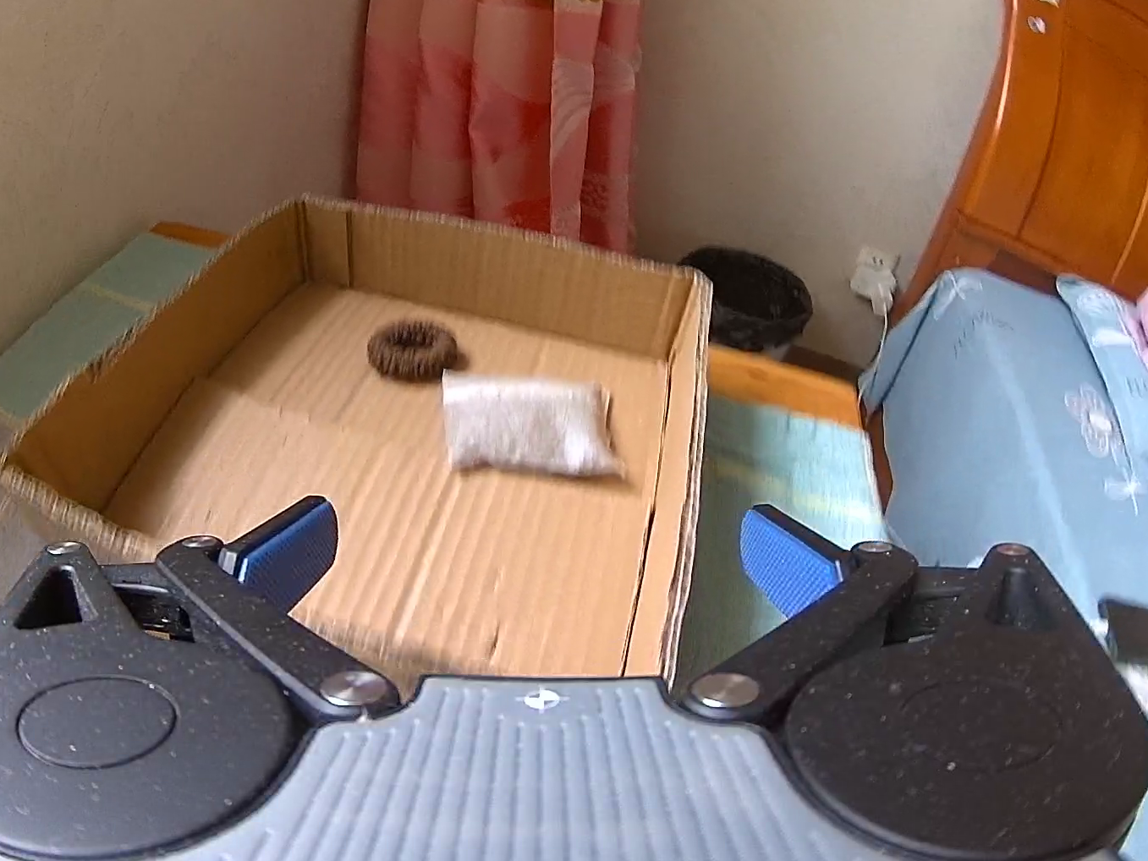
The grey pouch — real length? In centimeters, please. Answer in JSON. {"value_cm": 7.9}
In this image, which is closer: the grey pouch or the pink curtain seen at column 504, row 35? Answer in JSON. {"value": "grey pouch"}
